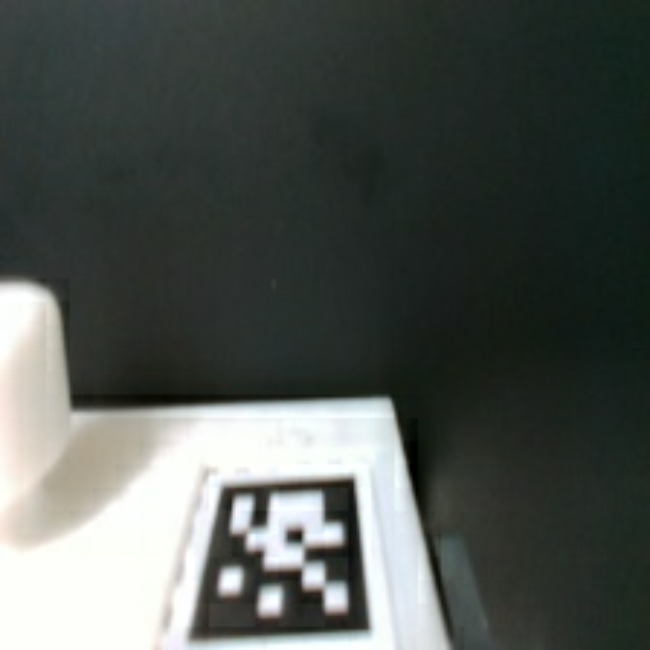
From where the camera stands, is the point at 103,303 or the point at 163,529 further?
the point at 103,303

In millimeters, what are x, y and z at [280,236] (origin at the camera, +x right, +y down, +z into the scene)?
(-9, -8, 83)

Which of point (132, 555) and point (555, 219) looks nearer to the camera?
point (132, 555)

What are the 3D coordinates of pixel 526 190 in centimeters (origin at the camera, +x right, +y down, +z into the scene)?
(3.5, -1.3, 8.2)

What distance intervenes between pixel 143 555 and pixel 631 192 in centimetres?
8.7

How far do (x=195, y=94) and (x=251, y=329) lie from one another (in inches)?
0.99

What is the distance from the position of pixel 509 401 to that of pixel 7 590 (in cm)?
8.2

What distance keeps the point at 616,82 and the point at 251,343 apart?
70 millimetres

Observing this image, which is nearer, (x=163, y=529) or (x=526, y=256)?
(x=163, y=529)

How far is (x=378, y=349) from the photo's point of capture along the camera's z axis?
0.283 feet

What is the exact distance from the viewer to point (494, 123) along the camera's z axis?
8.0 centimetres

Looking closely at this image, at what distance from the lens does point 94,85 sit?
78mm

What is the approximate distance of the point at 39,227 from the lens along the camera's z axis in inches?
3.23

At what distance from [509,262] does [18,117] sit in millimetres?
88

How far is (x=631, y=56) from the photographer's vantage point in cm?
7.9

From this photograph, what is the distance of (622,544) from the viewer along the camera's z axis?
0.306ft

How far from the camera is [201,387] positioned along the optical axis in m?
0.087

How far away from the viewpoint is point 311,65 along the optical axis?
7.8 centimetres

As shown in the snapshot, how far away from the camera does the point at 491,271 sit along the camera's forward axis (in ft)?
0.276

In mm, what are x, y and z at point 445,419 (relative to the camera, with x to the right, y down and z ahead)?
(22, 11, 88)

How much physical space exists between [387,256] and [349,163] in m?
0.012
